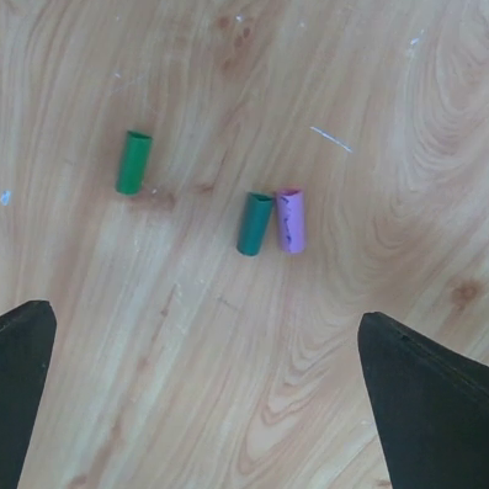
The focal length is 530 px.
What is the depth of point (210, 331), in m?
0.300
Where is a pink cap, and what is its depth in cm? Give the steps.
Pixel: (290, 221)
Edge pixels: (289, 191), (292, 254)
Apparent span = √((292 - 289)² + (254 - 191)²) = 63 px
Real span ≈ 3.1 cm
Depth = focal length × real span / apparent span = 530 × 3.1 / 63 = 26.1 cm
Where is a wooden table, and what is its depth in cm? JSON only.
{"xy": [474, 97], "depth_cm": 23.4}
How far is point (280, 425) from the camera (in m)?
0.315
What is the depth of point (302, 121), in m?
0.250
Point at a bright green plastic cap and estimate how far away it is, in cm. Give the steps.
Pixel: (133, 161)
Edge pixels: (125, 195), (141, 132)
Apparent span = √((141 - 125)² + (195 - 132)²) = 65 px
Real span ≈ 3.3 cm
Depth = focal length × real span / apparent span = 530 × 3.3 / 65 = 26.9 cm
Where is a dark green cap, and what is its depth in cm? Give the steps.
Pixel: (254, 223)
Edge pixels: (245, 255), (262, 194)
Apparent span = √((262 - 245)² + (255 - 194)²) = 63 px
Real span ≈ 3.2 cm
Depth = focal length × real span / apparent span = 530 × 3.2 / 63 = 26.9 cm
